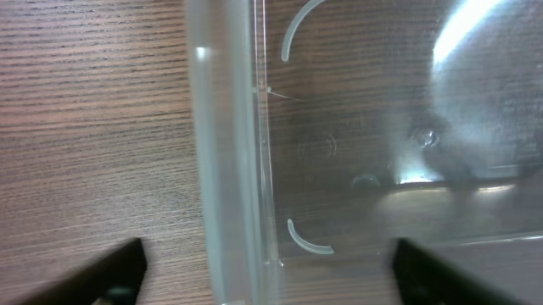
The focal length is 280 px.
<question>Give the depth of the spot at x=139, y=216 relative to the camera.</question>
<answer>Roughly 15.5 cm</answer>
<question>Is the spot at x=224, y=48 more remote from the camera than the spot at x=66, y=180?</question>
<answer>No</answer>
<question>What is the Euclidean distance between the spot at x=66, y=180 and the spot at x=224, y=48?</question>
<answer>Roughly 10.7 cm</answer>
